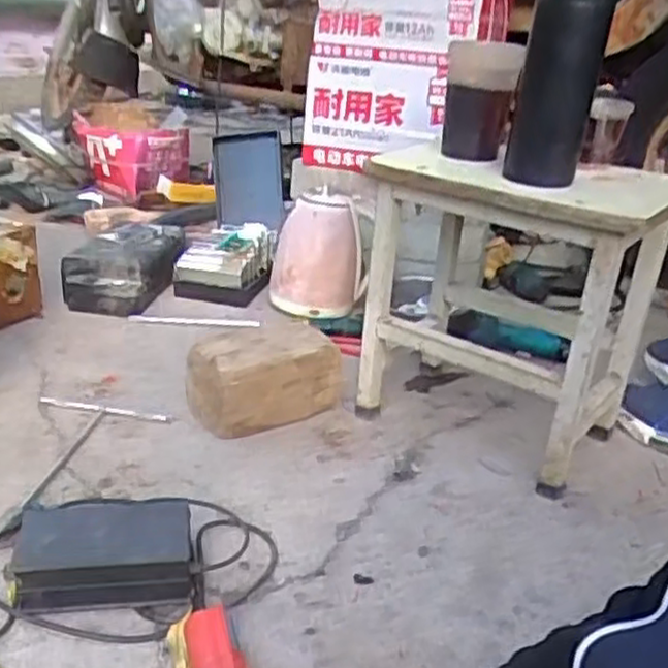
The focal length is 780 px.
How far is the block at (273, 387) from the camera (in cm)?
109.2
